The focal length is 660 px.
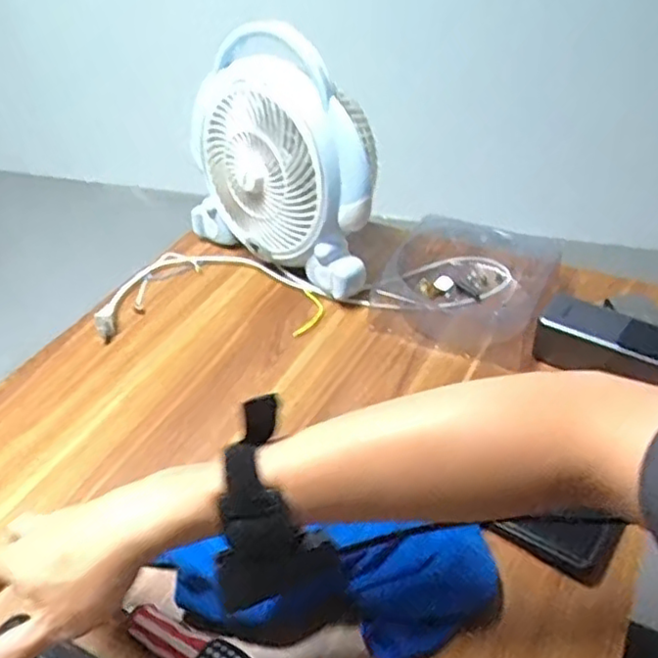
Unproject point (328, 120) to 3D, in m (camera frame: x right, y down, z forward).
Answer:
(0.000, -0.208, 0.664)

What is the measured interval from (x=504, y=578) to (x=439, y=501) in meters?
0.171

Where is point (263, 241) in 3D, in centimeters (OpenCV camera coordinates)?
(-7.7, -10.3, 78.2)

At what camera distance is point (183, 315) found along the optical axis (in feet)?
2.449

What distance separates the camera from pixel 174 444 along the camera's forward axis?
2.022 feet

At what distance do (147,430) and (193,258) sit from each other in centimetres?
27.3

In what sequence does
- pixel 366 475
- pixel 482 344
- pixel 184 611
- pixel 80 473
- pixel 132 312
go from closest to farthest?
pixel 366 475 → pixel 184 611 → pixel 80 473 → pixel 482 344 → pixel 132 312

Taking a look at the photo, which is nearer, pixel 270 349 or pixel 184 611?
pixel 184 611

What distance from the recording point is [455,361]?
663mm

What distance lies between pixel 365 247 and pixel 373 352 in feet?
0.760

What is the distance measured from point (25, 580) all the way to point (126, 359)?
13.68 inches

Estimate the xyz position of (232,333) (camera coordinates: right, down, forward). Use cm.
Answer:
(-10.5, 0.5, 71.9)

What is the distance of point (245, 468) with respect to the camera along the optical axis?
1.171 ft

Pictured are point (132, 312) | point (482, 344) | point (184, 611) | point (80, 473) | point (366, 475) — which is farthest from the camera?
point (132, 312)

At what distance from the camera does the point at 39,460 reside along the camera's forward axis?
1.944 feet

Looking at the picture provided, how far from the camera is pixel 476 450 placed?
0.328 meters

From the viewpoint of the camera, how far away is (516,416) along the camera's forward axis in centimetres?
32.0

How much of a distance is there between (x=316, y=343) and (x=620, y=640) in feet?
1.239

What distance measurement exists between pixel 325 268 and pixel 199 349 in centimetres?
16.2

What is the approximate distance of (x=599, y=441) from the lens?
1.008 ft

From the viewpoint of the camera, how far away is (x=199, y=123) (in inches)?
31.48

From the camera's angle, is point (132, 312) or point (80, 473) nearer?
point (80, 473)

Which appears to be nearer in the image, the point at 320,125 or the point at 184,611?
the point at 184,611
